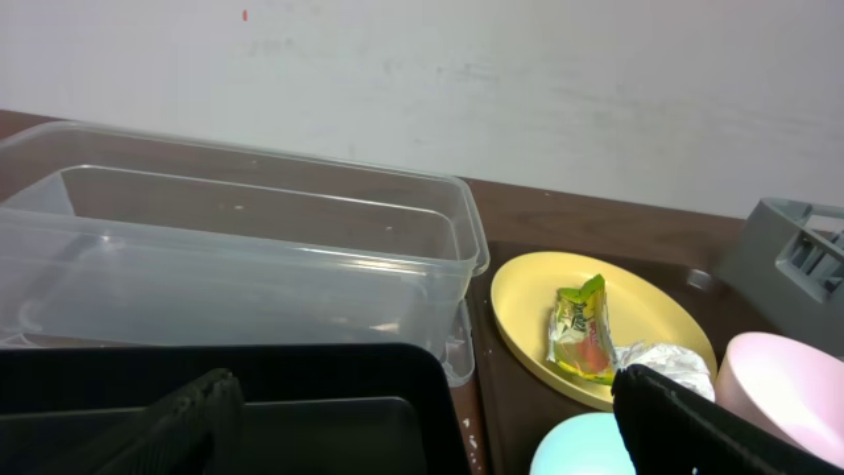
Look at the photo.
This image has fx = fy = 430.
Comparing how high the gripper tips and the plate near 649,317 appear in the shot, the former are lower.
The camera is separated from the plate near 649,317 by 39.4 centimetres.
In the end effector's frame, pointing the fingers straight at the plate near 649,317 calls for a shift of 20.8 centimetres to the right and 16.7 centimetres down.
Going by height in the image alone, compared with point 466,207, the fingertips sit lower.
